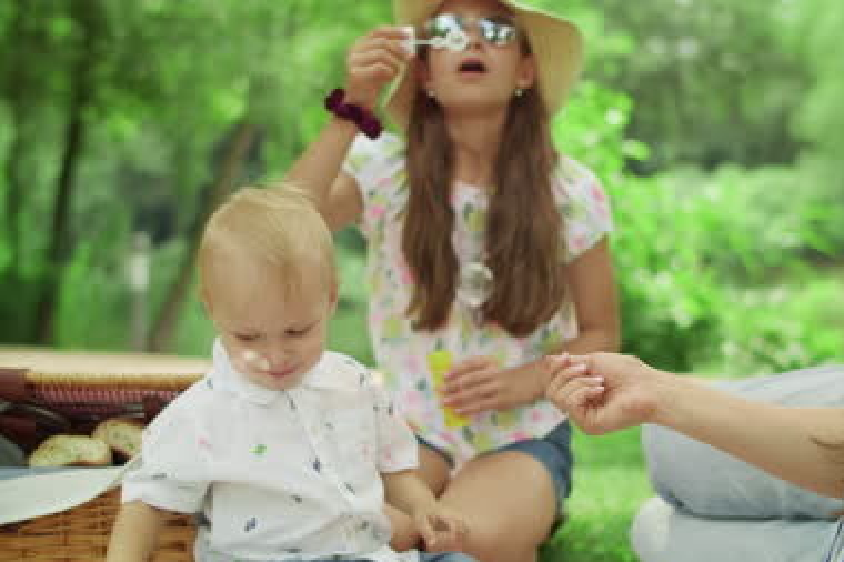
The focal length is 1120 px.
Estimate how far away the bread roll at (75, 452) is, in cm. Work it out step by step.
Edges: (29, 455), (112, 455)
Actual size ≈ 15.3 cm
Apparent size = 112 − 29 = 83 px
Distance from the camera = focal length × actual size / apparent size = 1120 × 15.3 / 83 = 206.5 cm
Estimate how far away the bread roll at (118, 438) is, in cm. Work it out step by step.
Edges: (95, 426), (139, 452)
Actual size ≈ 9.6 cm
Apparent size = √((139 − 95)² + (452 − 426)²) = 51 px
Distance from the camera = focal length × actual size / apparent size = 1120 × 9.6 / 51 = 210.8 cm
